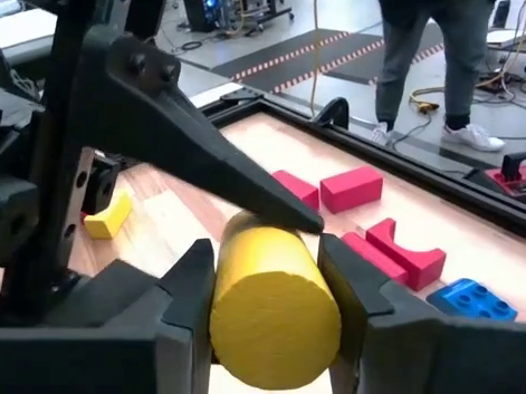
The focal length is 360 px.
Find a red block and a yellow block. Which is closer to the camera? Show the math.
Red block: pixel (351, 189), depth ≈ 39.0 cm
Yellow block: pixel (274, 327), depth ≈ 7.4 cm
Comparison: 7.4 < 39.0
Answer: yellow block
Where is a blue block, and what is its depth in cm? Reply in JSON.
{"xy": [465, 299], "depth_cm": 27.1}
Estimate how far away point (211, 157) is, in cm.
10.1
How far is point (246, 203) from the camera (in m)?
0.104
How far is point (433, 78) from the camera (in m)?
2.690
